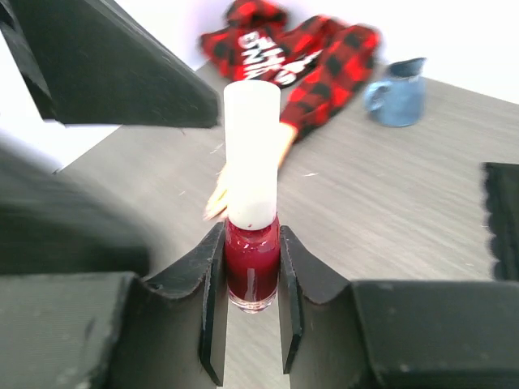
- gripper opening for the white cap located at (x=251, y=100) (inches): 0.6
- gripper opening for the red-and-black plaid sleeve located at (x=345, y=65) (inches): 3.6
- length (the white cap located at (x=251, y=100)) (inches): 1.8
